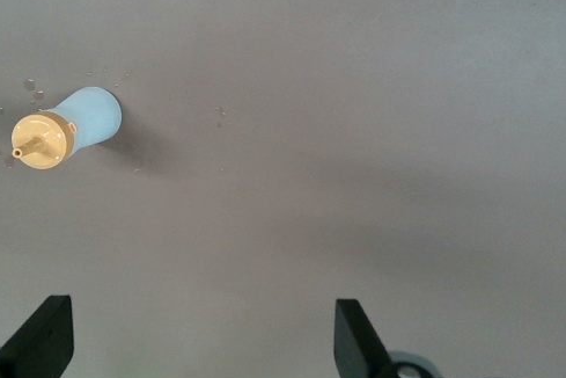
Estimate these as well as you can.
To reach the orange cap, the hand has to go left.
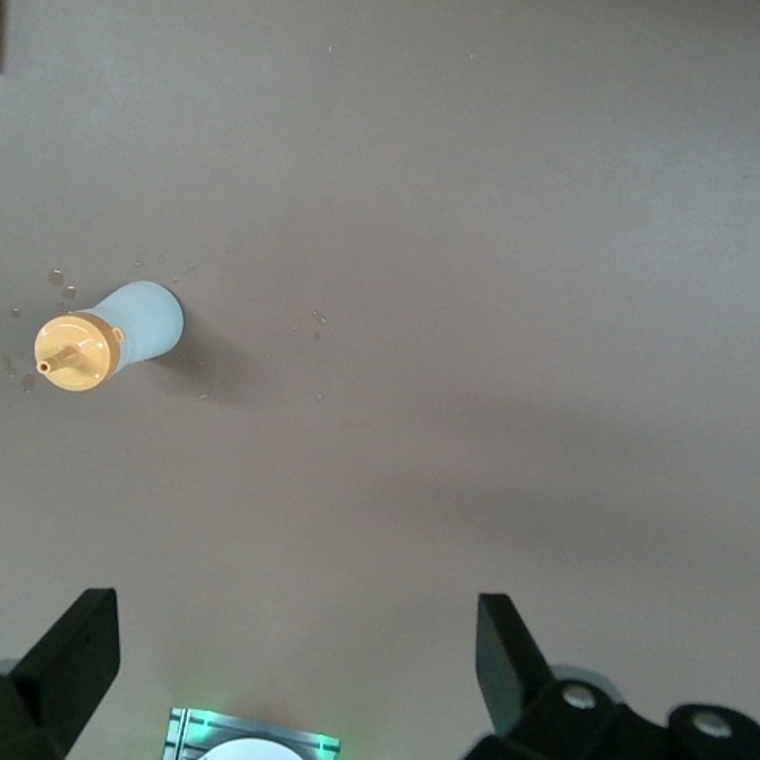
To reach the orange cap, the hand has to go left.
